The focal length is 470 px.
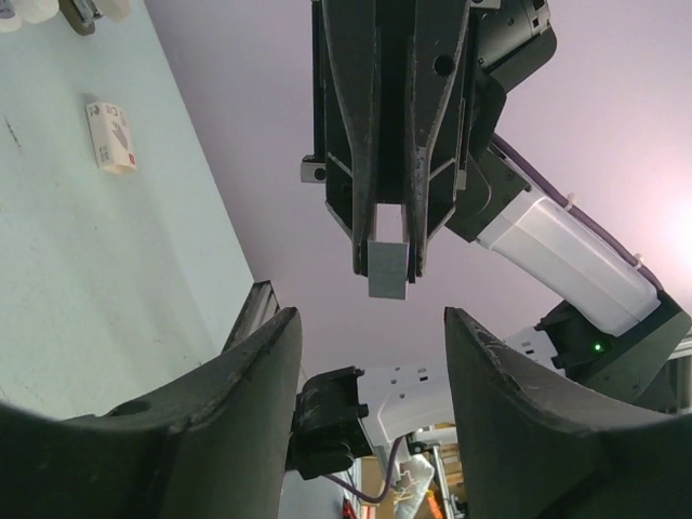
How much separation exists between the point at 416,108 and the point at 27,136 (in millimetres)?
292

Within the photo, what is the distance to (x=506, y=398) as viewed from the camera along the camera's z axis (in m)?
0.075

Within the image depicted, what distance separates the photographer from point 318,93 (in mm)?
209

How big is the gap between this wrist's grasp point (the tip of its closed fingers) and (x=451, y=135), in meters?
0.092

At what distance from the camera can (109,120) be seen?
1.300 feet

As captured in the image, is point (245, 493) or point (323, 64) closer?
point (245, 493)

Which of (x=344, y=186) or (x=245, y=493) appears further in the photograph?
(x=344, y=186)

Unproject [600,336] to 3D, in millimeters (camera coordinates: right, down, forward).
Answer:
(224, 68, 392)

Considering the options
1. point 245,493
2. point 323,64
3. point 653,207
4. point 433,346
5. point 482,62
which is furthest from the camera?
point 433,346

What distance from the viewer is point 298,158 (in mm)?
684

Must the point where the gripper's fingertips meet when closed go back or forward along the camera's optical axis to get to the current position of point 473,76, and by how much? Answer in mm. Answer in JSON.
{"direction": "forward", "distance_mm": 56}

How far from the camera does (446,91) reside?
166mm

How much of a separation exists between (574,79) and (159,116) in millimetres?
529

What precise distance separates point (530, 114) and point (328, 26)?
0.535 m

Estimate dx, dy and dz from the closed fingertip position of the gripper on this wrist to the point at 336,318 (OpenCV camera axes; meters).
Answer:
(-0.023, 0.082, 0.648)

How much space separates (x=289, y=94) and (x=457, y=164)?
497mm

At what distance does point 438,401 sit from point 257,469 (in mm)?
370

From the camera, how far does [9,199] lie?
0.296 m

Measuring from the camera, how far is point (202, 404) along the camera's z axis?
7.5 cm

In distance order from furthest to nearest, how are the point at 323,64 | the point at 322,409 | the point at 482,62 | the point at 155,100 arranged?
1. the point at 155,100
2. the point at 322,409
3. the point at 482,62
4. the point at 323,64

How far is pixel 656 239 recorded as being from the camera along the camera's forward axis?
0.687m

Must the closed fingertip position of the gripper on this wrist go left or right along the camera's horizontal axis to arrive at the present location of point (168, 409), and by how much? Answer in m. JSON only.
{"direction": "left", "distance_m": 0.036}

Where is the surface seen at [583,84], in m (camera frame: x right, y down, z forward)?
(0.323, -0.238, 0.608)

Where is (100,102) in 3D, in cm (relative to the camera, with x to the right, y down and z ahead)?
(-20.3, -13.0, 39.6)

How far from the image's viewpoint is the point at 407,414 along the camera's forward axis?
1.427 feet

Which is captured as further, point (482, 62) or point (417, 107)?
point (482, 62)

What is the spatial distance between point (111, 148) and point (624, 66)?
626 millimetres
